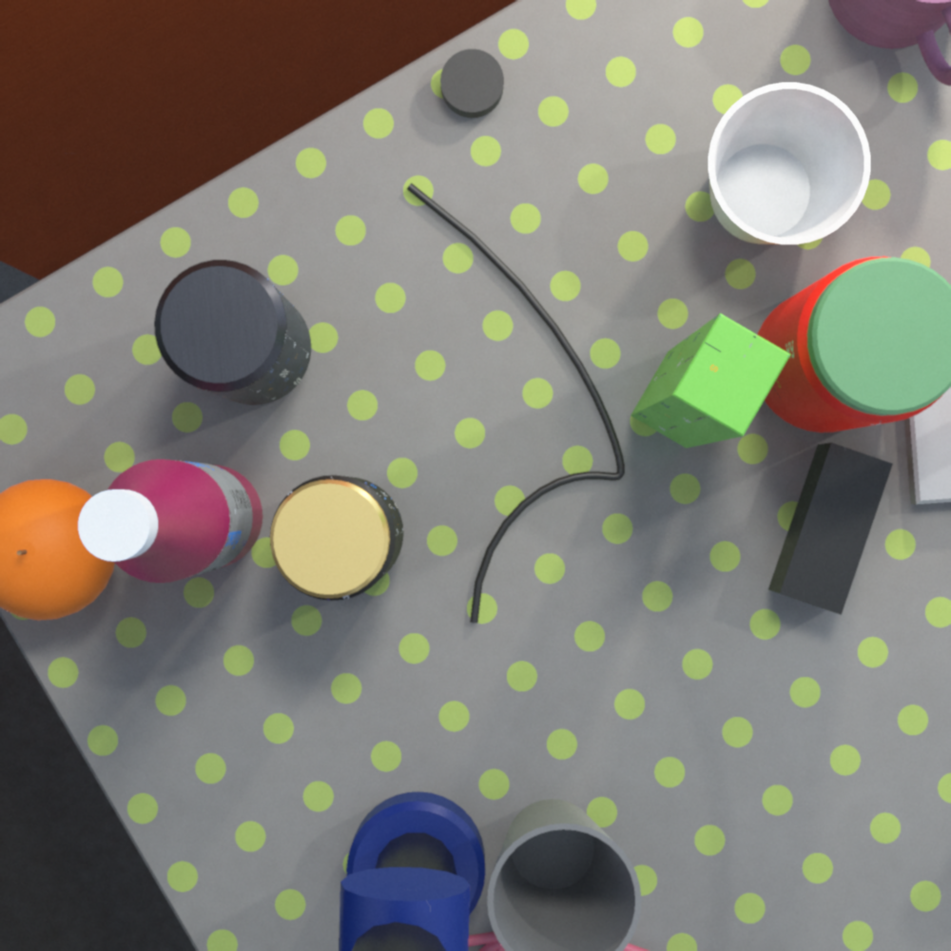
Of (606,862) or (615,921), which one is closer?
(615,921)

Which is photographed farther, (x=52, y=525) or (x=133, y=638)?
(x=133, y=638)

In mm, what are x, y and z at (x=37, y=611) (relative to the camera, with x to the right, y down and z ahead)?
(-236, 74, 801)

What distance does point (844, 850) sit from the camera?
2.808ft

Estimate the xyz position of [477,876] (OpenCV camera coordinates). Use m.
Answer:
(0.001, 0.221, 0.820)

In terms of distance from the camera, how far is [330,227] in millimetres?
859

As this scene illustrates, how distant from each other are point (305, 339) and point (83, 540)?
23.5 centimetres

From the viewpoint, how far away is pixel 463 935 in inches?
26.26

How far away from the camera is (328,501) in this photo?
74.3 cm

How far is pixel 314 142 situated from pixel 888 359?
354 mm

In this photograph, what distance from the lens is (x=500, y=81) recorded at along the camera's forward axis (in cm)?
84.7

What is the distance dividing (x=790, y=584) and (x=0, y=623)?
75.3 centimetres

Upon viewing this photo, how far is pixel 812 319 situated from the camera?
71.9 cm

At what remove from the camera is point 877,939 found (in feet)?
2.806

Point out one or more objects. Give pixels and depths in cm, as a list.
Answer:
- can (232, 333): 73.7 cm
- jar (336, 536): 74.3 cm

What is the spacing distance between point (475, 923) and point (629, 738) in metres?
0.138

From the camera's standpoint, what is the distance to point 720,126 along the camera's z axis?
785 mm

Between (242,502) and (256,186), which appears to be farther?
(256,186)
